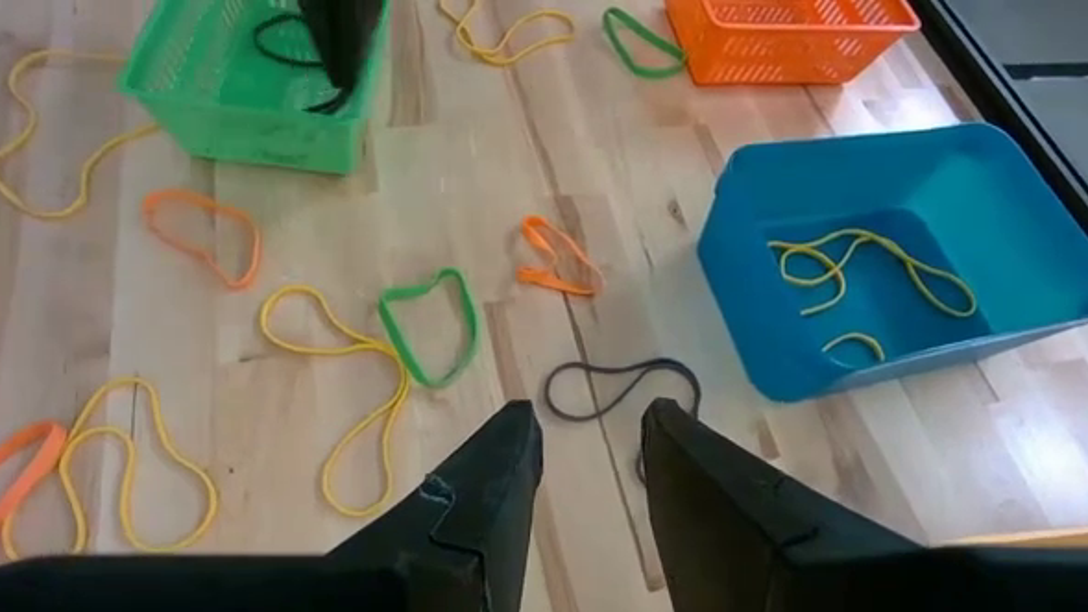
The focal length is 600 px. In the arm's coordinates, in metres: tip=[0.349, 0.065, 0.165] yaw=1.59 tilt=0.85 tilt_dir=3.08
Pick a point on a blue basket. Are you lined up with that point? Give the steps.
Blue basket: pixel (989, 193)
Going straight down, the gripper lands at: (526, 557)
Error right in the picture ≈ 0.267 m
Error up in the picture ≈ 0.200 m
Picture right, in the arm's axes = (cos(yaw), sin(yaw)) = (cos(1.59), sin(1.59)) = (-0.019, 1.000)
Picture up, in the arm's axes = (-sin(yaw), cos(yaw)) = (-1.000, -0.019)
Move = error right × picture right + error up × picture up = 0.267 × (-0.019, 1.000) + 0.200 × (-1.000, -0.019) = (-0.205, 0.263) m
New position = tip + move = (0.349, 0.065) + (-0.205, 0.263) = (0.144, 0.328) m
Length of the move = √((-0.205)² + 0.263²) = 0.333 m
Lined up (within 0.02 m)? 0.333 ≥ 0.02, so no
